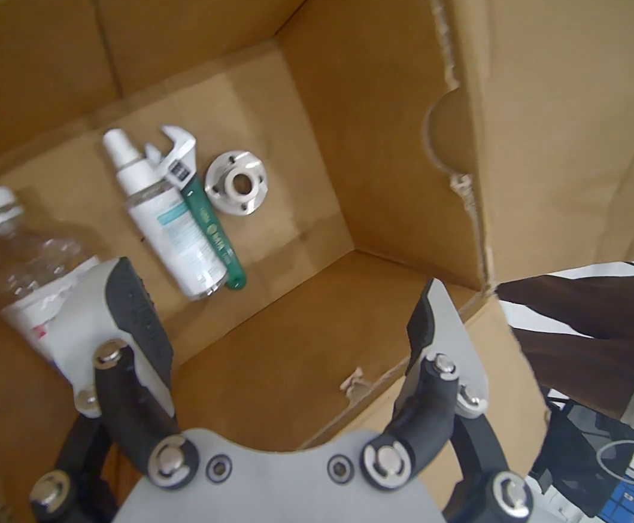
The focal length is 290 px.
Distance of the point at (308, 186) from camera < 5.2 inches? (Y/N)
N.
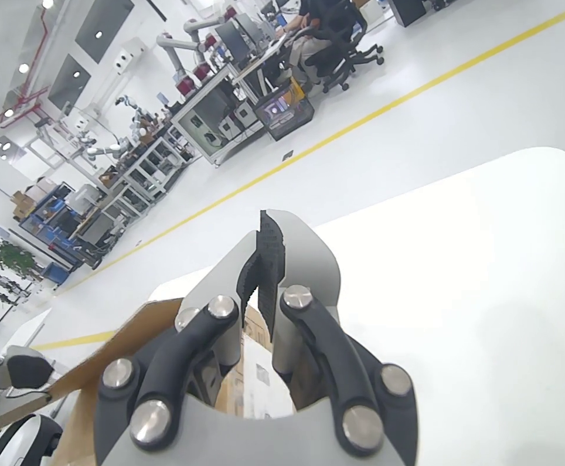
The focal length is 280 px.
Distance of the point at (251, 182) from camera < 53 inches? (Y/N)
N.
